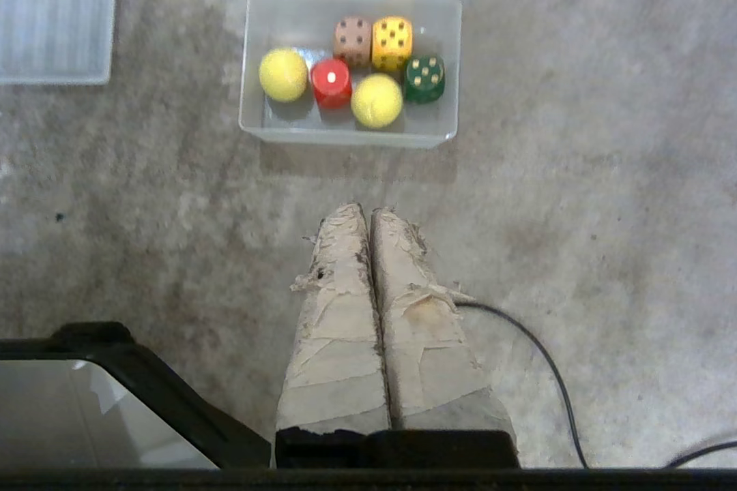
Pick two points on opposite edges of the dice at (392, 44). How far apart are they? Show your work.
Actual size ≈ 5.2 cm
Endpoints: (371, 43), (412, 45)
Apparent size = √((412 - 371)² + (45 - 43)²) = 41 px
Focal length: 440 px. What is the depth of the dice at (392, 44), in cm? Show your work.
Distance = focal length · actual size / apparent size = 440 · 5.2 / 41 = 55.8 cm
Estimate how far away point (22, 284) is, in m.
0.627
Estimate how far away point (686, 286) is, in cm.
58.3
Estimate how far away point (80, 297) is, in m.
0.621
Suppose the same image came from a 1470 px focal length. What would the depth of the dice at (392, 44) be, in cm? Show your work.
Distance = focal length · actual size / apparent size = 1470 · 5.2 / 41 = 186.4 cm
